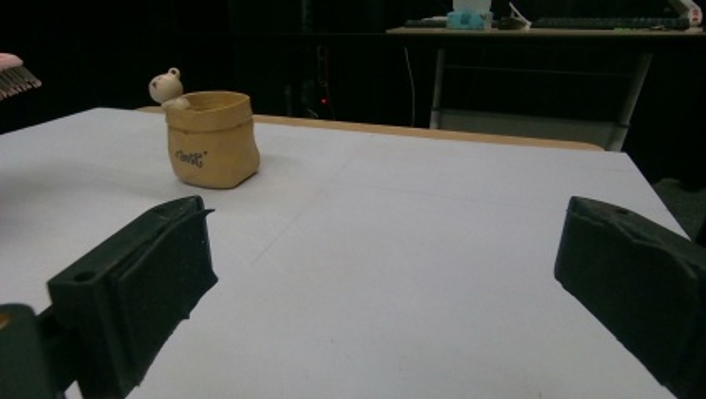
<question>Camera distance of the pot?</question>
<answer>Approx. 31.7 cm.</answer>
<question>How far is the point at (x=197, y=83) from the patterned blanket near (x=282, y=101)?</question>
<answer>Patterned blanket not found.</answer>
